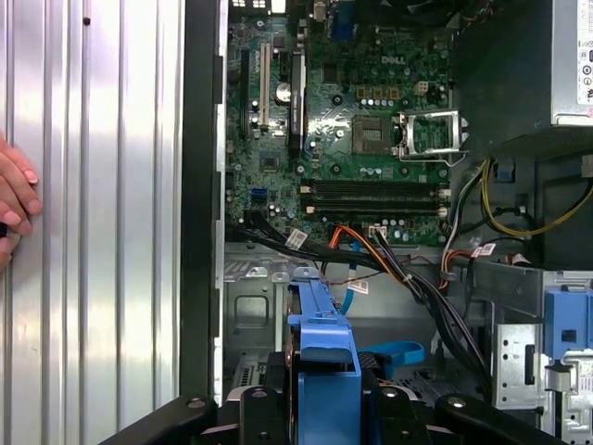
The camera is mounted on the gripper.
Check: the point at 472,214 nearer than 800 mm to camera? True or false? true
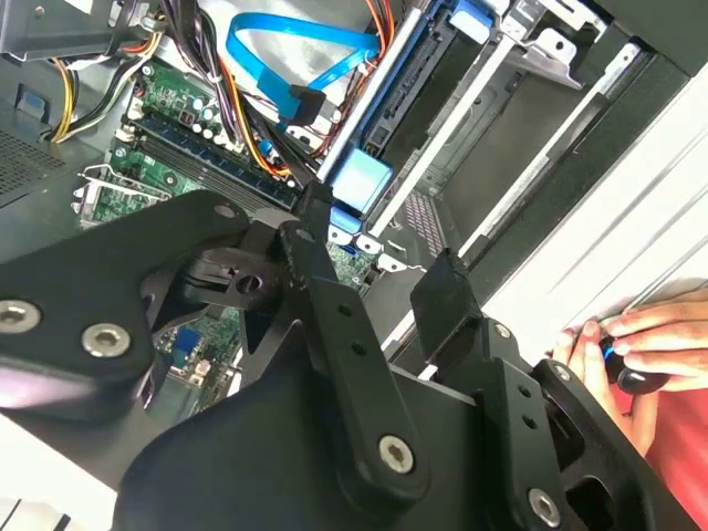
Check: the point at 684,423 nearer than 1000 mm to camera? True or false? true
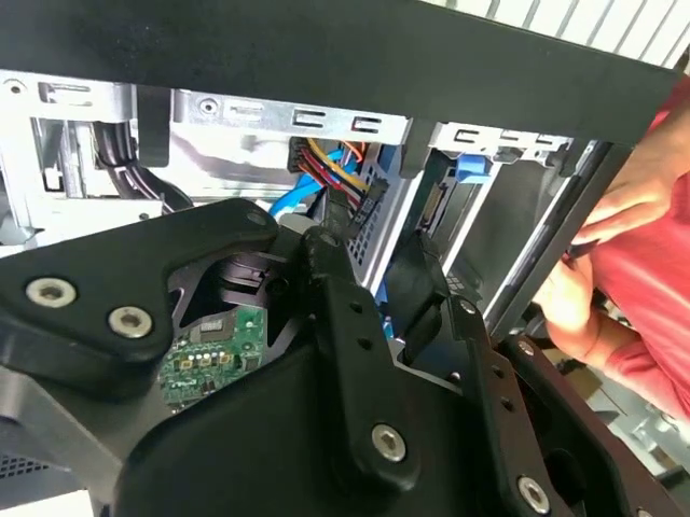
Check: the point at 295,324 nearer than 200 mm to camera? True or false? true
